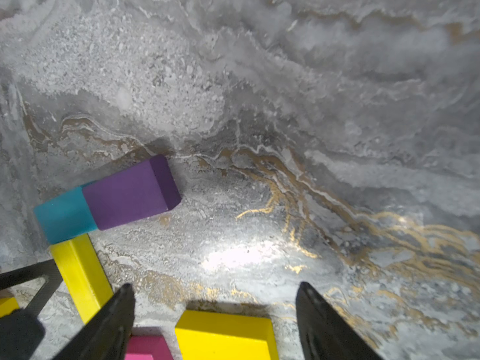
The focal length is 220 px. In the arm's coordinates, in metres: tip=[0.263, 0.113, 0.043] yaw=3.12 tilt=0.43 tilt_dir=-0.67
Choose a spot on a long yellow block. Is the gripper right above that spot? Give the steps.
Long yellow block: at (80, 278)
Where the gripper would land: (242, 249)
Offset right in the picture ≈ -0.122 m
Offset up in the picture ≈ -0.042 m
Picture right, in the arm's axes = (cos(yaw), sin(yaw)) = (cos(3.12), sin(3.12)) = (-1.000, 0.022)
Picture up, in the arm's axes = (-sin(yaw), cos(yaw)) = (-0.022, -1.000)
Move = offset right * picture right + offset up * picture up = -0.122 * (-1.000, 0.022) + (-0.042) * (-0.022, -1.000) = (0.123, 0.039) m
Goal = tip + move = (0.263, 0.113) + (0.123, 0.039) = (0.386, 0.152) m
Length of the move = sqrt(0.123^2 + 0.039^2) = 0.129 m
Lined up (within 0.02 m)? 0.129 >= 0.02, so no
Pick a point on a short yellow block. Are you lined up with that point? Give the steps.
Short yellow block: at (226, 339)
Where the gripper would land: (242, 249)
Offset right in the picture ≈ -0.005 m
Offset up in the picture ≈ -0.049 m
Picture right, in the arm's axes = (cos(yaw), sin(yaw)) = (cos(3.12), sin(3.12)) = (-1.000, 0.022)
Picture up, in the arm's axes = (-sin(yaw), cos(yaw)) = (-0.022, -1.000)
Move = offset right * picture right + offset up * picture up = -0.005 * (-1.000, 0.022) + (-0.049) * (-0.022, -1.000) = (0.006, 0.049) m
Goal = tip + move = (0.263, 0.113) + (0.006, 0.049) = (0.269, 0.162) m
Length of the move = sqrt(0.006^2 + 0.049^2) = 0.049 m
Lined up (within 0.02 m)? 0.049 >= 0.02, so no
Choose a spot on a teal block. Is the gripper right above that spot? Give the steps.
Teal block: at (65, 216)
Where the gripper would land: (242, 249)
Offset right in the picture ≈ -0.125 m
Offset up in the picture ≈ 0.006 m
Picture right, in the arm's axes = (cos(yaw), sin(yaw)) = (cos(3.12), sin(3.12)) = (-1.000, 0.022)
Picture up, in the arm's axes = (-sin(yaw), cos(yaw)) = (-0.022, -1.000)
Move = offset right * picture right + offset up * picture up = -0.125 * (-1.000, 0.022) + 0.006 * (-0.022, -1.000) = (0.125, -0.009) m
Goal = tip + move = (0.263, 0.113) + (0.125, -0.009) = (0.388, 0.104) m
Length of the move = sqrt(0.125^2 + (-0.009)^2) = 0.125 m
Lined up (within 0.02 m)? 0.125 >= 0.02, so no
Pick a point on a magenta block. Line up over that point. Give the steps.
Magenta block: at (147, 353)
Where the gripper would land: (242, 249)
Offset right in the picture ≈ -0.066 m
Offset up in the picture ≈ -0.087 m
Picture right, in the arm's axes = (cos(yaw), sin(yaw)) = (cos(3.12), sin(3.12)) = (-1.000, 0.022)
Picture up, in the arm's axes = (-sin(yaw), cos(yaw)) = (-0.022, -1.000)
Move = offset right * picture right + offset up * picture up = -0.066 * (-1.000, 0.022) + (-0.087) * (-0.022, -1.000) = (0.068, 0.086) m
Goal = tip + move = (0.263, 0.113) + (0.068, 0.086) = (0.331, 0.199) m
Length of the move = sqrt(0.068^2 + 0.086^2) = 0.110 m
Lined up before moving (within 0.02 m)? 0.110 >= 0.02, so no
